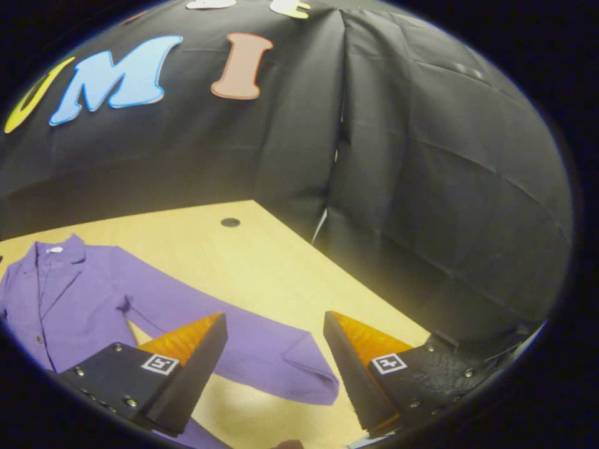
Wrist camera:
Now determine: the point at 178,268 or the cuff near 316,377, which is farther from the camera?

The farther one is the point at 178,268.

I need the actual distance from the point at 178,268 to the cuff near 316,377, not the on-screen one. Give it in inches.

Around 11.6 in.

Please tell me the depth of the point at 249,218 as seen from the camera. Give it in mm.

I'd estimate 539 mm.

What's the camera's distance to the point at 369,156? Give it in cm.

About 56.3 cm.

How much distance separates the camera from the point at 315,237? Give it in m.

About 0.776 m from the camera.

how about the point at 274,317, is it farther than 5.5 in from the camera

Yes

